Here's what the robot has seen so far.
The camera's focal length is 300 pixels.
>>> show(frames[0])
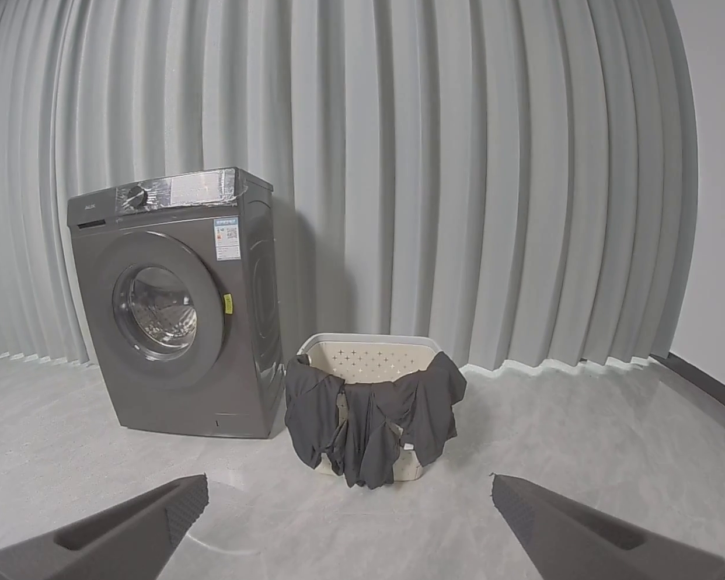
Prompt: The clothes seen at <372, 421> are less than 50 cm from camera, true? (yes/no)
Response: No

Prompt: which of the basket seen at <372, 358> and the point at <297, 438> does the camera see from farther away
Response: basket seen at <372, 358>

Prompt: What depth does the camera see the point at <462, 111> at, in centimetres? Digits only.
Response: 114.5

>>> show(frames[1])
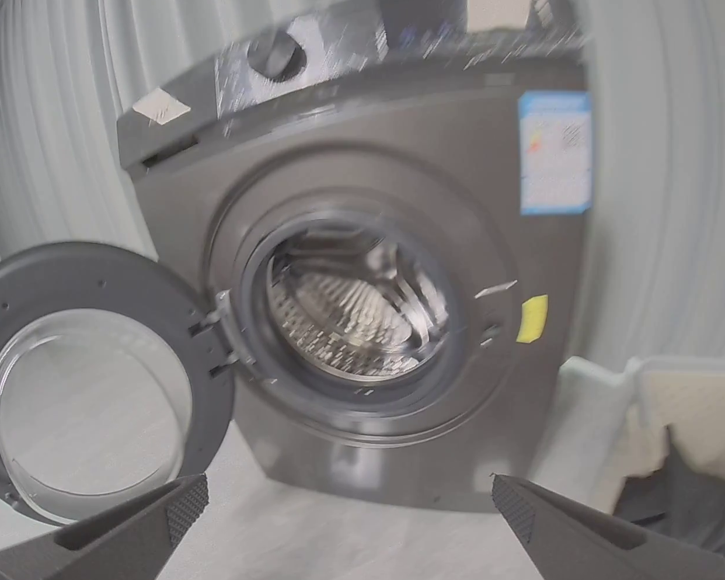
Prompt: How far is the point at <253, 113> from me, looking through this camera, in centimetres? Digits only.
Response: 30.3

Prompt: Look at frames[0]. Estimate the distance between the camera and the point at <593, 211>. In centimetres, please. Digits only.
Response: 121.9

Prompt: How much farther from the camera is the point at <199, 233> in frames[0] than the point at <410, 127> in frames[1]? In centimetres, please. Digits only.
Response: 46.4

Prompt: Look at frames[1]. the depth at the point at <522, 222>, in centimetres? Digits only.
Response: 29.0

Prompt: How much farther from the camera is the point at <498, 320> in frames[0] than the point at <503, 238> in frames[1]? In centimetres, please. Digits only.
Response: 101.8

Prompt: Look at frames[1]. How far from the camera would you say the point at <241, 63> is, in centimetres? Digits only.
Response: 28.3

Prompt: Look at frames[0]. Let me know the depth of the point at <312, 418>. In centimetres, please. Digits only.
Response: 65.7

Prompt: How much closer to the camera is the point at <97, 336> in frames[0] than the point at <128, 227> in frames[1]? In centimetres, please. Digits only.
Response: 29.2

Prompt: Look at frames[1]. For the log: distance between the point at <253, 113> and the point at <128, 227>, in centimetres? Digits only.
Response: 114.6

